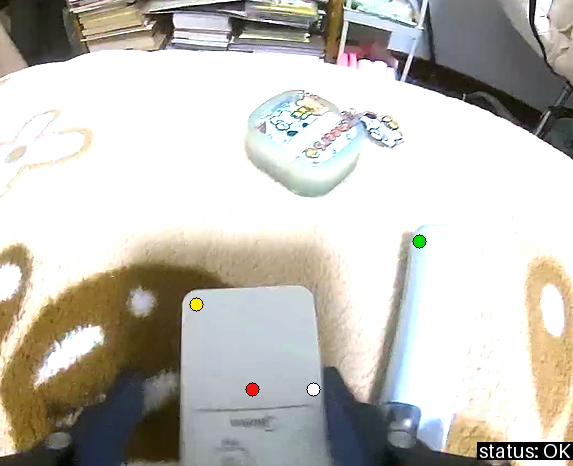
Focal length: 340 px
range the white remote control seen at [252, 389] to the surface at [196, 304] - 3.3 centimetres
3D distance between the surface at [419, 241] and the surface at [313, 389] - 8.3 centimetres
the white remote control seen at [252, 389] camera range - 9.2 centimetres
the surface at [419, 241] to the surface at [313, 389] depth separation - 4.9 centimetres
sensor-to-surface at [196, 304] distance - 10.6 centimetres
